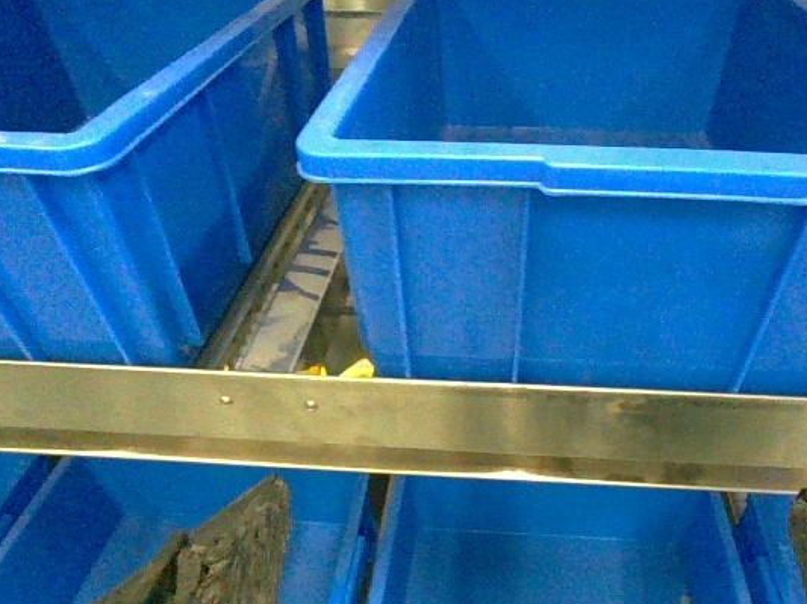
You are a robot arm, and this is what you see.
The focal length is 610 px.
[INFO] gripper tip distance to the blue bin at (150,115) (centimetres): 33.2
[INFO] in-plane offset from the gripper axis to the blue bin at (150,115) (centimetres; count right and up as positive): (-18.6, 2.5)
